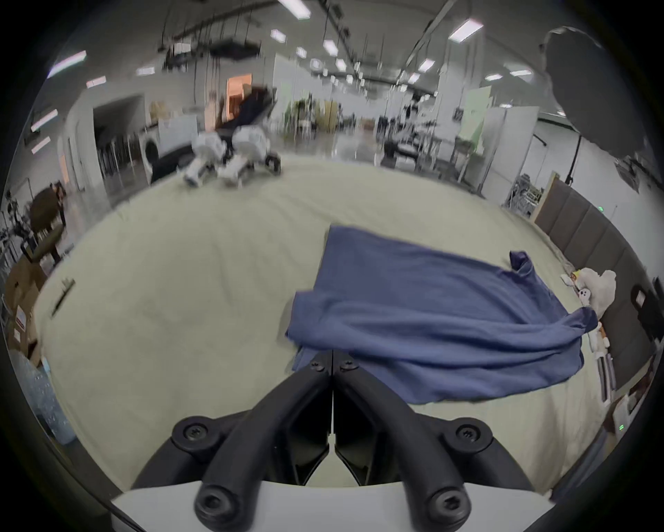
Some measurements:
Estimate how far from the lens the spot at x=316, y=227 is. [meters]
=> 0.321 meters
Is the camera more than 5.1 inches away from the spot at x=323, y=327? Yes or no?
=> yes
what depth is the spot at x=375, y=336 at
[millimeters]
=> 184 millimeters
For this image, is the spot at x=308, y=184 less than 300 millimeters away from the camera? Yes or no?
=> no
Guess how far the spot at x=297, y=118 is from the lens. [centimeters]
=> 453.2 centimeters
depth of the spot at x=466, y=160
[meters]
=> 2.924 meters
